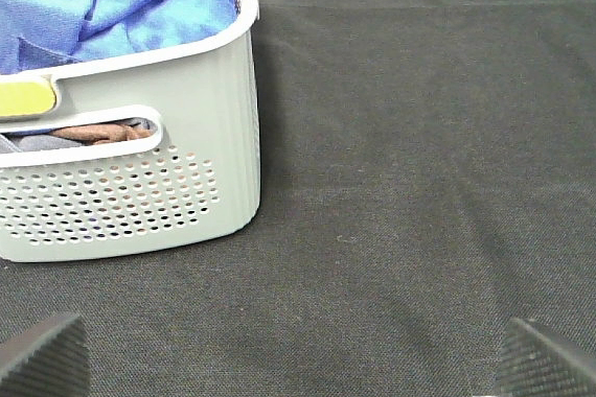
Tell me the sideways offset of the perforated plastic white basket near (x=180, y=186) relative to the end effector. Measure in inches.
left 3.3 inches

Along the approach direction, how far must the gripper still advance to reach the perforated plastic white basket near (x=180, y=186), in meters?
0.267 meters

